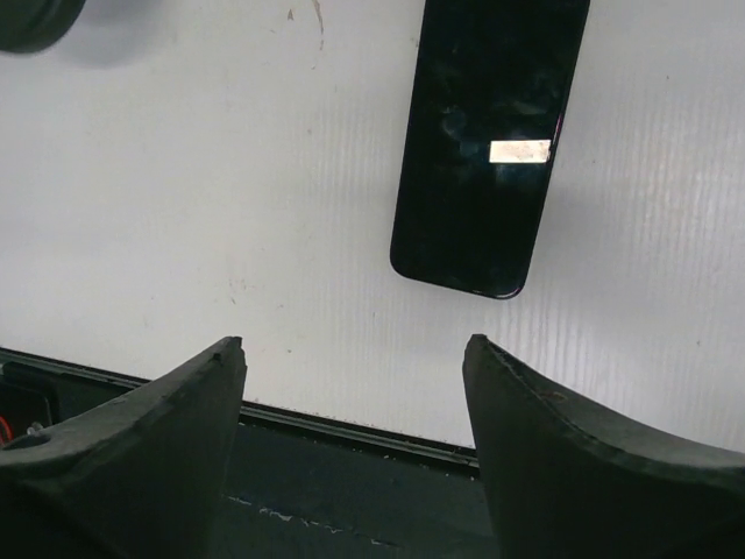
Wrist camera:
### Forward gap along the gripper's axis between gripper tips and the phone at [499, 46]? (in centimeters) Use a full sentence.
The fingertips would draw even with the phone at [499, 46] after a forward move of 14.4 centimeters.

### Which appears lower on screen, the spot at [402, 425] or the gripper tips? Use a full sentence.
In the image, the spot at [402, 425] appears lower than the gripper tips.

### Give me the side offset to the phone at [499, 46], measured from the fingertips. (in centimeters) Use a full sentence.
The TCP must translate sideways to align with the phone at [499, 46], by 6.3 centimeters to the right.

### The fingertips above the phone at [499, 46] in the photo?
No.

